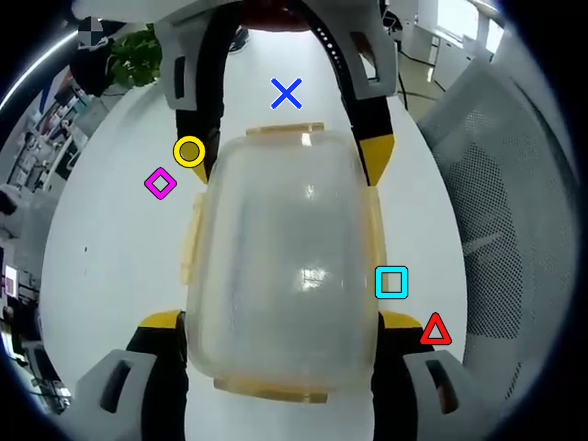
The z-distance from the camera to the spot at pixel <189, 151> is 11 cm.
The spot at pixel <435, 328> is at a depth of 13 cm.
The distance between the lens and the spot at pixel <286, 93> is 28 cm.
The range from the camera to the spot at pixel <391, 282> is 15 cm.
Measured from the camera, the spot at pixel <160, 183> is 24 cm away.
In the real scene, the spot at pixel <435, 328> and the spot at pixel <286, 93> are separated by 39 cm, point to point.
